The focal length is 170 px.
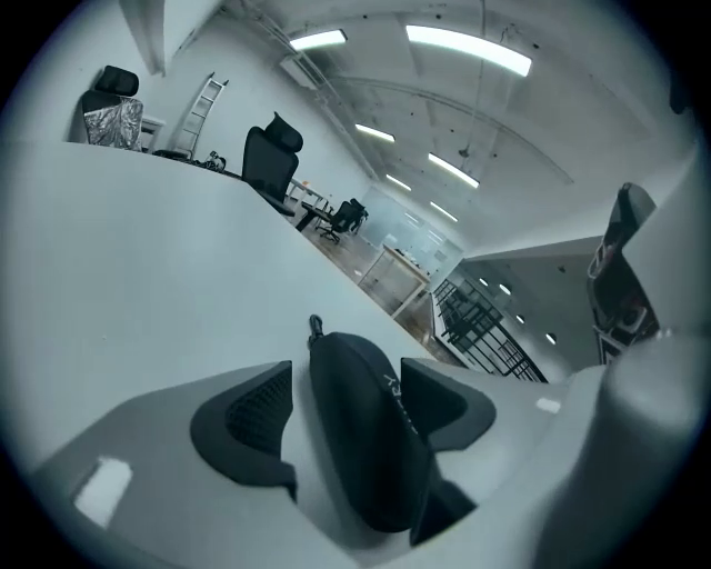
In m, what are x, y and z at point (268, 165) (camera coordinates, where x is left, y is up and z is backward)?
(0.509, 0.716, -0.845)

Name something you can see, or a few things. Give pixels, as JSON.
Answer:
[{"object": "case", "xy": [362, 435]}]

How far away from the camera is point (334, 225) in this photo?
3.399 m

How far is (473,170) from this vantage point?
303.9 centimetres

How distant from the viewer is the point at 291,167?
3.444ft

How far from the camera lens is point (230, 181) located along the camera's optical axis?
1.481 feet

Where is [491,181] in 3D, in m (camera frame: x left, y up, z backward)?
(-3.242, 2.308, -2.848)

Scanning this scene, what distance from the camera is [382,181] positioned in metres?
5.862

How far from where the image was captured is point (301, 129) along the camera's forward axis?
11.238ft

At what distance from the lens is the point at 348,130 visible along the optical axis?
157.75 inches

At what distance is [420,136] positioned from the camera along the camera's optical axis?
3.271m

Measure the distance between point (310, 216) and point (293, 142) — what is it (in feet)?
1.757
